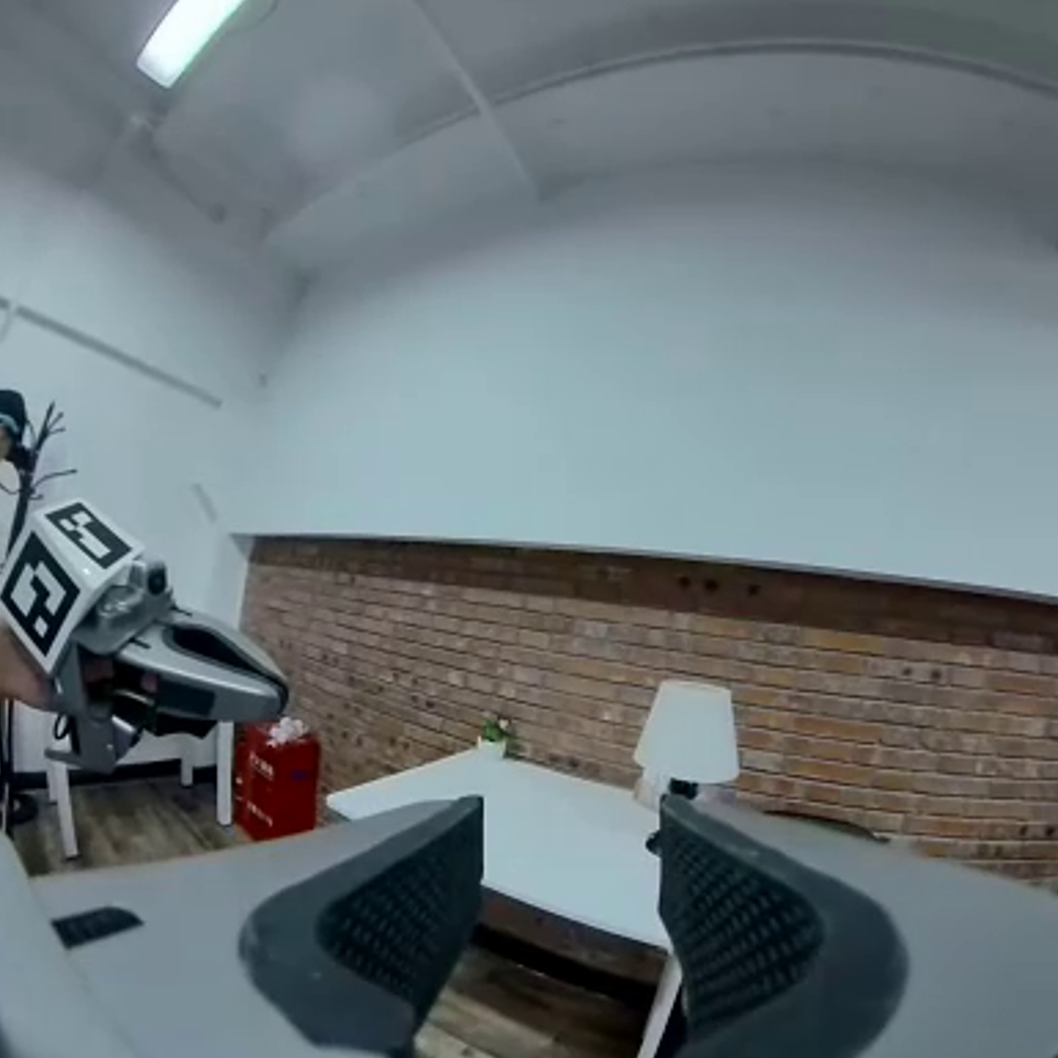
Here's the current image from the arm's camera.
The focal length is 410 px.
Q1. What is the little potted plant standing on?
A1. The white table

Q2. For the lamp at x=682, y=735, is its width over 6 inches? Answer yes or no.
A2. Yes

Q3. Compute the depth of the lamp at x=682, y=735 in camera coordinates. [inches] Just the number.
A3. 30

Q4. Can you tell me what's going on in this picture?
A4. An open gripper faces a white table with a lamp and a small plant by a brick and white wall, while another gripper with black-and-white square markers is held up on the left.

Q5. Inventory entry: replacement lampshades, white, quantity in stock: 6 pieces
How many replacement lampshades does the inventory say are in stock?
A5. 6 pieces

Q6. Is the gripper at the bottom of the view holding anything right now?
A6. No, its two jaws are open with nothing between them.

